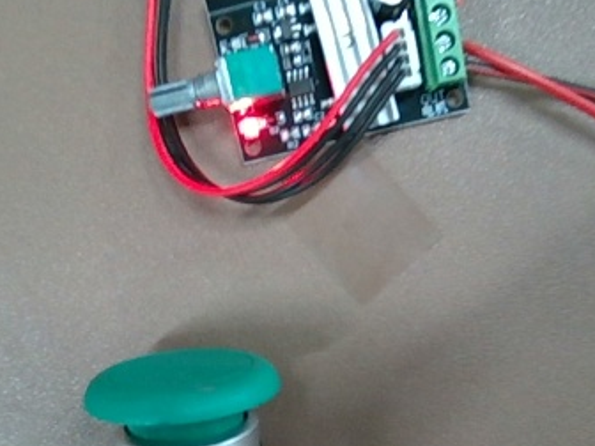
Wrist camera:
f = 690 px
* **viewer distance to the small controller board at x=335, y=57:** 5.6 inches.
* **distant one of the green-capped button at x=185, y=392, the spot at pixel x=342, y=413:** The spot at pixel x=342, y=413.
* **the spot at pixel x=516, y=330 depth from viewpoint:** 5.9 inches.
